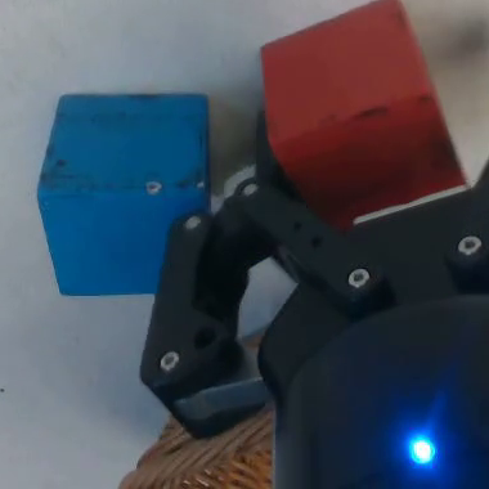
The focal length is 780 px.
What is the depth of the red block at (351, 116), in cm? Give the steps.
Real span ~ 4.4 cm
Edges: (271, 146), (432, 87)
Span in the image = sqrt((432 - 271)**2 + (146 - 87)**2) = 171 px
Depth = focal length * real span / span in the image = 780 * 4.4 / 171 = 20.1 cm
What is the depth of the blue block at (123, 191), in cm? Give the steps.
Real span ~ 6.6 cm
Edges: (123, 95), (123, 292)
Span in the image = 292 - 95 = 197 px
Depth = focal length * real span / span in the image = 780 * 6.6 / 197 = 26.1 cm
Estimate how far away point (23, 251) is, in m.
0.318
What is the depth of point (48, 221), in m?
0.237
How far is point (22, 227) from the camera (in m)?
0.308
